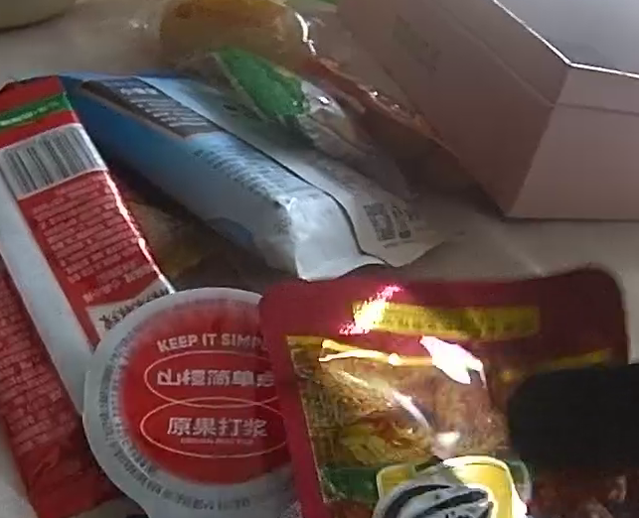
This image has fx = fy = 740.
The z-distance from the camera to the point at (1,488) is 161mm.
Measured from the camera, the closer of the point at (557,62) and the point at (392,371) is the point at (392,371).
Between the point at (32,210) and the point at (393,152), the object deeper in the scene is the point at (393,152).
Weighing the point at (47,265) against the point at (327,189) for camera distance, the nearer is the point at (47,265).
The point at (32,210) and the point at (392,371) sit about 114mm from each other.
